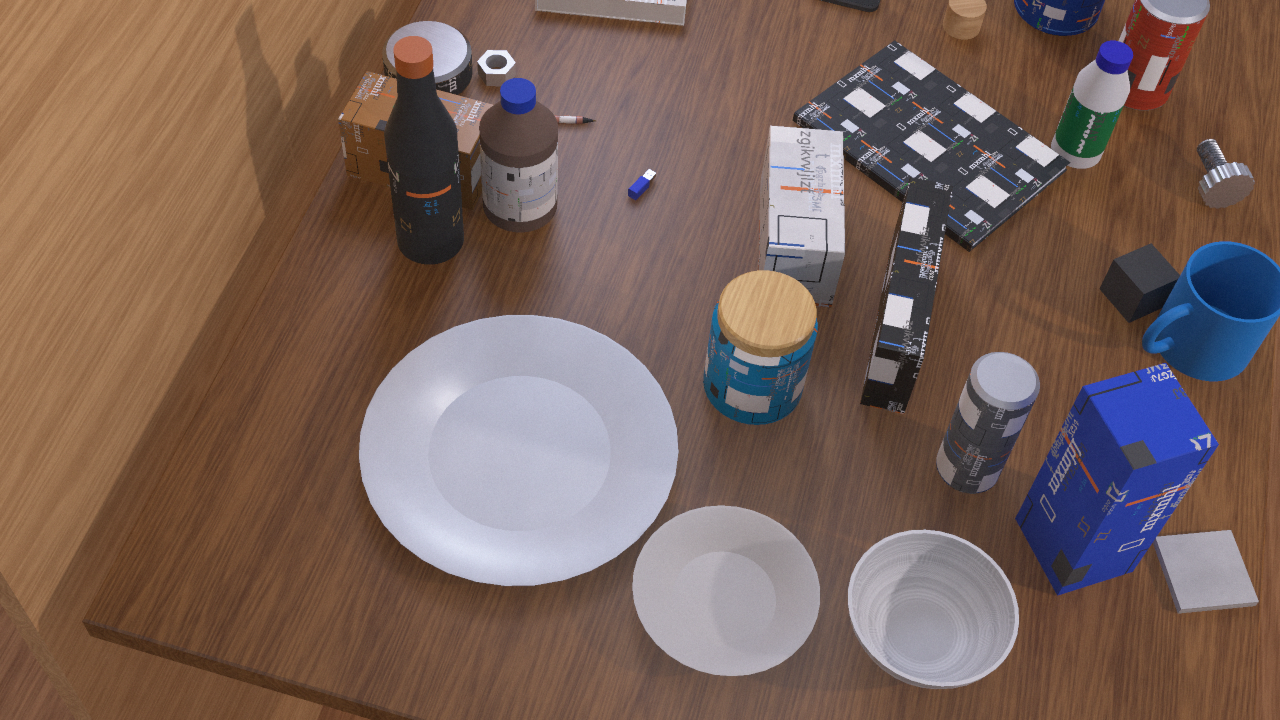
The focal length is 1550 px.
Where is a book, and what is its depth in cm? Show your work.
Position in the image: (934, 140)
Opposite edges: (844, 76), (1021, 208)
Apparent size = √((1021 − 844)² + (208 − 76)²) = 221 px
True size ≈ 22.2 cm
Distance = focal length × true size / apparent size = 1550 × 22.2 / 221 = 155.7 cm
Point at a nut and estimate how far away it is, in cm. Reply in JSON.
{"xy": [493, 62], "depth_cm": 151.3}
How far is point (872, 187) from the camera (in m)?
1.454
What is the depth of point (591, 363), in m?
1.308
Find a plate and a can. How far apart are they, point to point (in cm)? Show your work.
Plate: at (518, 450), depth ≈ 126.4 cm
Can: at (987, 422), depth ≈ 117.9 cm
Offset in the image plane ≈ 36.5 cm
Depth offset = 126.4 − 117.9 = 8.5 cm
Distance = √(offset in the image plane² + depth offset²) = √(36.5² + 8.5²) = 37.5 cm
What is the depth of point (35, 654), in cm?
122.7
